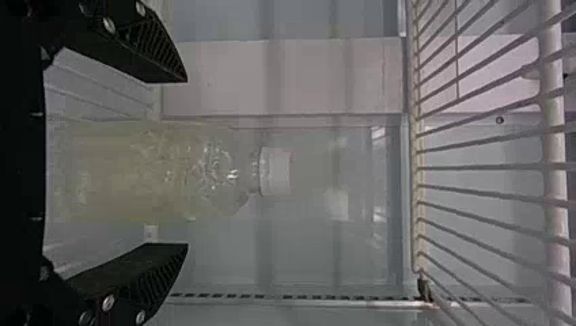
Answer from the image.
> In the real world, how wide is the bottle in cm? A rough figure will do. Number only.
5
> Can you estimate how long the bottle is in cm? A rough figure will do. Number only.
13
